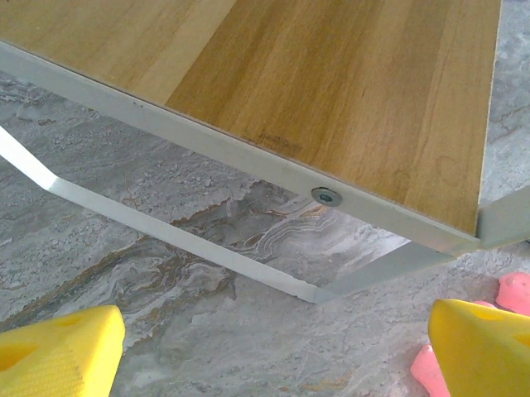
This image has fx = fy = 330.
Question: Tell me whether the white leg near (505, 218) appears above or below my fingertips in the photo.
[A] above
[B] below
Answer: [A] above

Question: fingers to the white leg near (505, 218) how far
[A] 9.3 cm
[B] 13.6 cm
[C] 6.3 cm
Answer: [C] 6.3 cm

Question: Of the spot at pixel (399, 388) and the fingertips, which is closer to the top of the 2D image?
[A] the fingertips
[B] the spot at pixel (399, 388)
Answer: [A] the fingertips

